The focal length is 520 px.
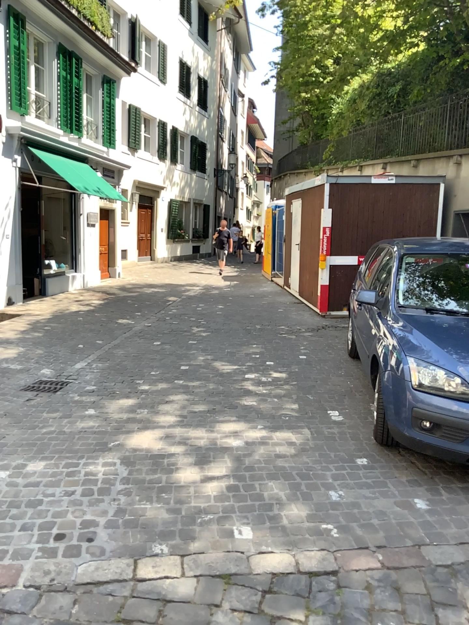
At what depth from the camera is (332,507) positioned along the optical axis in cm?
291

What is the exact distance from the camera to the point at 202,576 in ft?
7.60

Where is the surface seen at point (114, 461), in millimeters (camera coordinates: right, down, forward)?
(-790, 987, 3398)

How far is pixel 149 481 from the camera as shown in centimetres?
314

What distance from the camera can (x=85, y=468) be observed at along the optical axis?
10.8 feet

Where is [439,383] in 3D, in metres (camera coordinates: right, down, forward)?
(1.28, 0.45, 3.25)

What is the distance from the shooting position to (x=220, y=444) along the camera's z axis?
145 inches

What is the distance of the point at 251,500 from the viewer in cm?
295

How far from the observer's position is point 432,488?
3.14 m

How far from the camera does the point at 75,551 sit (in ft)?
8.08

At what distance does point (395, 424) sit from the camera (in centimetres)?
329

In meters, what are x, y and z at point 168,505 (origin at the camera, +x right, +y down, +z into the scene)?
(-0.37, 1.08, 2.88)

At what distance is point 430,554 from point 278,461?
1.14 m

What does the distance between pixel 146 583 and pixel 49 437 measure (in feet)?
6.00

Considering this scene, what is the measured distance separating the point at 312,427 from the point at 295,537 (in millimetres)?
1468
